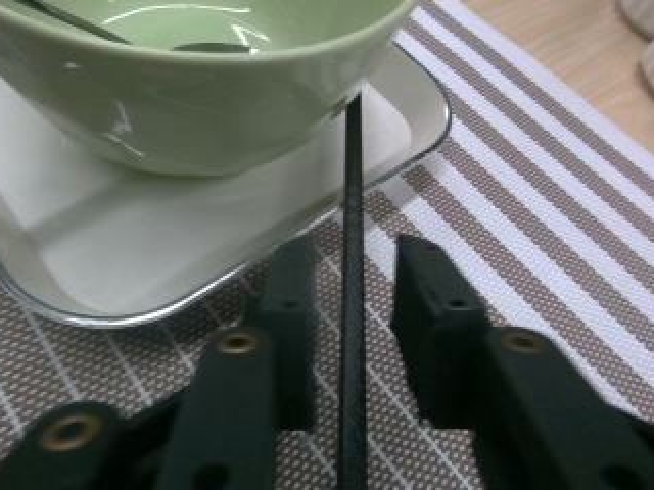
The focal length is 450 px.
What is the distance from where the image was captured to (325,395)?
10.5 centimetres

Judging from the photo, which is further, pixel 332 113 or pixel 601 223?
pixel 601 223

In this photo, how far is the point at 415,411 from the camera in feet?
0.401

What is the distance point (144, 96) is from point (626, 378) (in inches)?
6.26

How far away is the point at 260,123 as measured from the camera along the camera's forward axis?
3.85 inches

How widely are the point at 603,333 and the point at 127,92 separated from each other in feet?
0.516

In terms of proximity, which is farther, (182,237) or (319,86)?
(182,237)

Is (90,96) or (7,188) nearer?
(90,96)

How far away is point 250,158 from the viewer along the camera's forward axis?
11.8cm

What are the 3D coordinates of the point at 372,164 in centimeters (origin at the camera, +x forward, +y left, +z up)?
(16.2, -1.7, 2.9)

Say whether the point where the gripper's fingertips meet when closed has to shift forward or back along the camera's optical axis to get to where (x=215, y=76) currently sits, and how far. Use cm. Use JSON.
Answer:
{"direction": "back", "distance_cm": 3.6}

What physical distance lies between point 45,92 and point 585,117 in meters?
0.217

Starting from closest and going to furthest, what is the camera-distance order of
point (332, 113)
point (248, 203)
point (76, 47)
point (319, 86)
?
point (76, 47) < point (319, 86) < point (332, 113) < point (248, 203)

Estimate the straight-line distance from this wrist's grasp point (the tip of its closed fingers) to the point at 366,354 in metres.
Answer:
0.028

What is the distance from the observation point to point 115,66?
0.243ft

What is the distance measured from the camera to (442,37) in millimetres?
216

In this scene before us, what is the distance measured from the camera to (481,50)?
0.716 feet

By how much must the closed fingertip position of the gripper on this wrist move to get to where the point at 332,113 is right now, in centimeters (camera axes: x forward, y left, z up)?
(0.5, 0.5, 4.3)

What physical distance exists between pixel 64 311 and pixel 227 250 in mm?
49

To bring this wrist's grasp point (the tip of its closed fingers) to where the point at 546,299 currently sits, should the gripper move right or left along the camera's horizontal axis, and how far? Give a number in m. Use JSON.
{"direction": "right", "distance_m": 0.068}

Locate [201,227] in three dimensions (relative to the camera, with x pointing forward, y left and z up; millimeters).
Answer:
(135, 39, 5)

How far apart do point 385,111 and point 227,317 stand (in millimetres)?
104

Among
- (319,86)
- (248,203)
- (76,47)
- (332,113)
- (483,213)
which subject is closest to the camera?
(76,47)

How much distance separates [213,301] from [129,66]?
0.226 ft

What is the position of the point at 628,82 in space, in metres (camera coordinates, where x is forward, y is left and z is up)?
(0.233, -0.157, 0.085)

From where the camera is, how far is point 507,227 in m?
0.164

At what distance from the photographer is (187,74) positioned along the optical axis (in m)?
0.076
